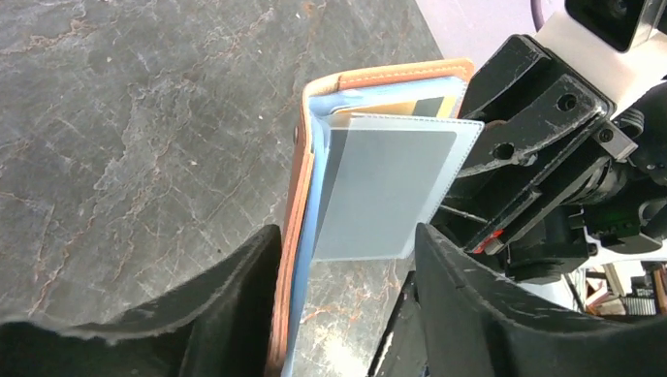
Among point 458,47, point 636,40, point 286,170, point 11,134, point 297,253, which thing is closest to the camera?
point 297,253

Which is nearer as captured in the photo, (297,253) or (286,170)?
(297,253)

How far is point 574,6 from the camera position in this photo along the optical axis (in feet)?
0.62

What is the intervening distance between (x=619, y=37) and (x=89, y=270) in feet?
0.90

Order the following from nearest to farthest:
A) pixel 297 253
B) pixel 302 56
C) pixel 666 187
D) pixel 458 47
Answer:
pixel 297 253, pixel 666 187, pixel 302 56, pixel 458 47

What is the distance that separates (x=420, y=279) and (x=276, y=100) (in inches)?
9.81

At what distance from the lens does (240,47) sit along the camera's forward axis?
0.32 m

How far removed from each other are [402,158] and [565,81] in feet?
0.28

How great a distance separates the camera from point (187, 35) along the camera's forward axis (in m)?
0.29

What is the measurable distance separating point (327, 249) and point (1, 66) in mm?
179

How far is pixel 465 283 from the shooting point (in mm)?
89

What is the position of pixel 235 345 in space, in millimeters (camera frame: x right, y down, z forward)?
(-19, 31, 83)

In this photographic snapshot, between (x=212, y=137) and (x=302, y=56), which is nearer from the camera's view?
(x=212, y=137)

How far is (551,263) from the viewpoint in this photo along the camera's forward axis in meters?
0.39

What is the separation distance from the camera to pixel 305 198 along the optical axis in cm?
11.3

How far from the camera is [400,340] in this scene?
1.287 ft

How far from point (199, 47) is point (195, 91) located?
3.4 cm

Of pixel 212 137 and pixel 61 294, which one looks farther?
pixel 212 137

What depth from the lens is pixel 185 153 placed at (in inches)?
10.57

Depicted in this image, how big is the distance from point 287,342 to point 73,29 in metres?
0.22

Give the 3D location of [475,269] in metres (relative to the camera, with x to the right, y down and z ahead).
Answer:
(0.034, 0.019, 0.098)

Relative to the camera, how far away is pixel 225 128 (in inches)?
11.66

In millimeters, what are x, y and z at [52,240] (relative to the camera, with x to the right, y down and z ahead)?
(-134, 25, 206)
